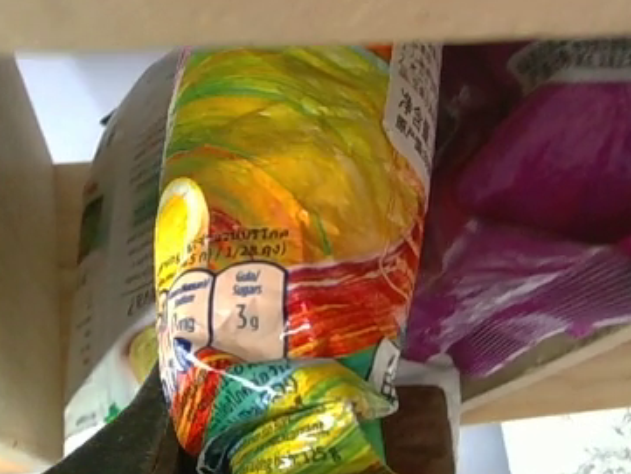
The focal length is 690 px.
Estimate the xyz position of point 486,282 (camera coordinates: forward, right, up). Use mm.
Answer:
(152, 37, -10)

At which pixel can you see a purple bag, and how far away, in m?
(588, 181), 0.139 m

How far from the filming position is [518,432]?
2.381 ft

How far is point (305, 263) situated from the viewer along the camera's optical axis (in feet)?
0.296

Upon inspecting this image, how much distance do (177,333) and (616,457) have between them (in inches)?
22.39

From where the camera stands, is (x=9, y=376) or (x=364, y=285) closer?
(x=364, y=285)

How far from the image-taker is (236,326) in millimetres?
87

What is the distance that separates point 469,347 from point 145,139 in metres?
0.157

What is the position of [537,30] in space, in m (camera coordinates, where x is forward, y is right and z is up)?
(0.064, 0.020, 0.018)

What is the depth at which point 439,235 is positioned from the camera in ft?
0.472

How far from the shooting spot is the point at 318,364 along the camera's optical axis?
8.7cm

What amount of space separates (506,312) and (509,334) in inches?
1.33

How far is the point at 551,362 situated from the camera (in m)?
0.242

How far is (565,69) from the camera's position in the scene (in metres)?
0.135

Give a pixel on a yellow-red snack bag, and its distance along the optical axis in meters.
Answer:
[284, 287], 0.089 meters

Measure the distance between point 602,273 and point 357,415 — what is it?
0.075m

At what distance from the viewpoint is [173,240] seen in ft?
0.305

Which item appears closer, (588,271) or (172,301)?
(172,301)
